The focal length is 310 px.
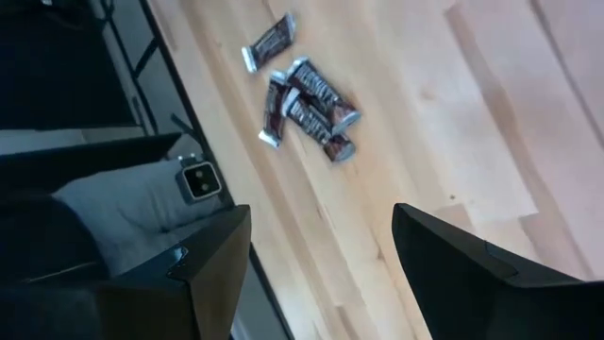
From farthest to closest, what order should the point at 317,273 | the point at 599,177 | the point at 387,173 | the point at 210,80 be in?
the point at 210,80
the point at 317,273
the point at 387,173
the point at 599,177

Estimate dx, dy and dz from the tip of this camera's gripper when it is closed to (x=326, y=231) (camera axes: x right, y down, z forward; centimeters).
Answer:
(1.7, 5.0, 22.2)

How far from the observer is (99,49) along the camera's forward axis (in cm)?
222.7

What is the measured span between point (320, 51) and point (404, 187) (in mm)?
145

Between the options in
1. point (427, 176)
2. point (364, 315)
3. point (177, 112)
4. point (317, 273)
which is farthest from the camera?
point (177, 112)

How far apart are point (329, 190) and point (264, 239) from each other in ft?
0.440

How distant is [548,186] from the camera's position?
202 millimetres

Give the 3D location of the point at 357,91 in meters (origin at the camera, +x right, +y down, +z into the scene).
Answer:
(0.050, -0.068, 0.271)

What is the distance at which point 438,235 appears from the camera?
7.9 centimetres

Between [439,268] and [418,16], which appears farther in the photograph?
[418,16]

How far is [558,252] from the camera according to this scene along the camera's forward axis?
207 millimetres

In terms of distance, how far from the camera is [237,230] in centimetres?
8.6

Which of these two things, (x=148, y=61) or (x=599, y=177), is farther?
(x=148, y=61)

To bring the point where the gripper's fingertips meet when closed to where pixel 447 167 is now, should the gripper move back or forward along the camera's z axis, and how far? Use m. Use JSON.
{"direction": "forward", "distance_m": 0.129}

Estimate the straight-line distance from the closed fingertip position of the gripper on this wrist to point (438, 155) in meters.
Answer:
0.167

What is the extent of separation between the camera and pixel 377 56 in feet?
0.830

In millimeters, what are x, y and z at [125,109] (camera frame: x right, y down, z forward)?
(-1296, -437, 2247)

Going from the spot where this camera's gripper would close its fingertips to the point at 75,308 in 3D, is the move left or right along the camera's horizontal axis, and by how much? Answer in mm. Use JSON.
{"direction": "left", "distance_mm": 36}

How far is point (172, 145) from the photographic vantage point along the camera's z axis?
6.558 feet

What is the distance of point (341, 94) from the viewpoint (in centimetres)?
28.1

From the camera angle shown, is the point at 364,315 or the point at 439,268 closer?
the point at 439,268

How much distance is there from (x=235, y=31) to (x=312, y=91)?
133 millimetres

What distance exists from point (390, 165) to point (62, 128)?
7.537 feet

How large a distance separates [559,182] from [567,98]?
54 millimetres

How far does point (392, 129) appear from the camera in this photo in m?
0.260

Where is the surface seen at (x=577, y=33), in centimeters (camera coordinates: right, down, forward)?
(16.1, -7.8, 17.7)
